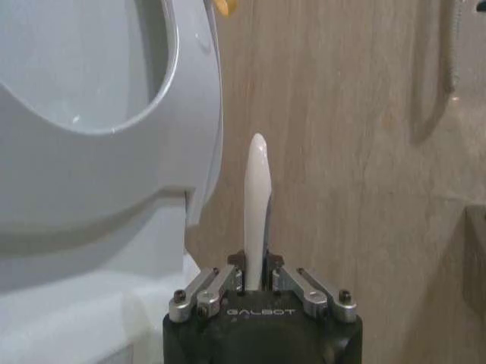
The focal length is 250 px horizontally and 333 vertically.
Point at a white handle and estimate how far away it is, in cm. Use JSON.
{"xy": [257, 176], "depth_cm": 19.8}
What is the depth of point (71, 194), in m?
0.203
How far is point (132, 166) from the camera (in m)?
0.247
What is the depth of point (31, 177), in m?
0.176
